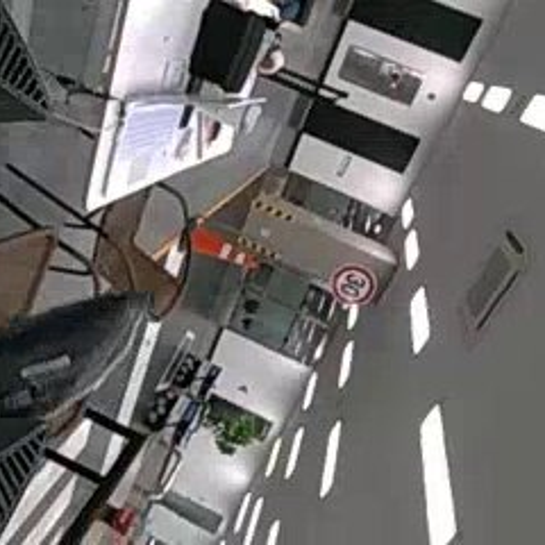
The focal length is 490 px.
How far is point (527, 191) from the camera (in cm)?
407.6
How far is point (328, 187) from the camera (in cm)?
951.1
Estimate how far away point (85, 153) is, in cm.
246.0
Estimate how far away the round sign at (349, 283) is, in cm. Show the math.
True span ≈ 45.0 cm
Opposite edges: (332, 283), (375, 283)
Span in pixels = 375 - 332 = 43 px
Depth = focal length * true span / span in pixels = 490 * 45.0 / 43 = 512.8 cm
